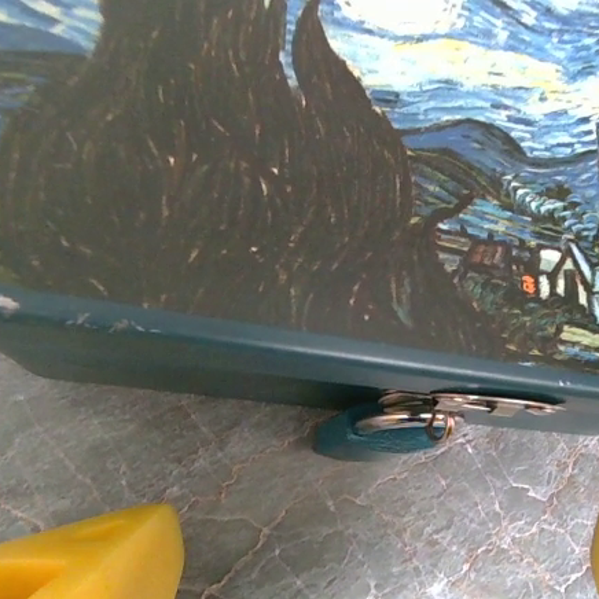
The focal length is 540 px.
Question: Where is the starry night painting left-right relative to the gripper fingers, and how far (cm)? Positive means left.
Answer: -1.1

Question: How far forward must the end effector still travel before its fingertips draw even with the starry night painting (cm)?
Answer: 1.0

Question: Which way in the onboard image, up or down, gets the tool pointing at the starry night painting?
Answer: up

